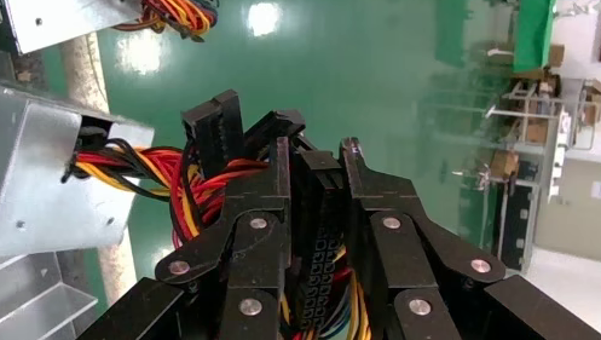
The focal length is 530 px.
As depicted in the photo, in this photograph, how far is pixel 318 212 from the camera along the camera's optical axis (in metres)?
0.140

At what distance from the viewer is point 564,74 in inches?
241.60

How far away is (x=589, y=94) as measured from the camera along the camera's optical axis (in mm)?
5886

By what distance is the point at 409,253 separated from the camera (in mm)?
102

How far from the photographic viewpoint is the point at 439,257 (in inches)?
4.05

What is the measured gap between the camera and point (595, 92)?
5.861 m

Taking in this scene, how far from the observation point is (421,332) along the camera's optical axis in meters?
0.083

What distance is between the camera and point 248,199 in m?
0.122

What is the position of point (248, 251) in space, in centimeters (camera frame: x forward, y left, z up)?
(10.3, 1.0, -1.6)

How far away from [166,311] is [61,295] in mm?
433

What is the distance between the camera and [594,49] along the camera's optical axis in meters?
5.892

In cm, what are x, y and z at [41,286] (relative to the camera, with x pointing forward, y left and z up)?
(45.5, 22.7, -10.2)

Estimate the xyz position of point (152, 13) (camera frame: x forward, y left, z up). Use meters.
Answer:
(0.309, 0.088, 0.093)
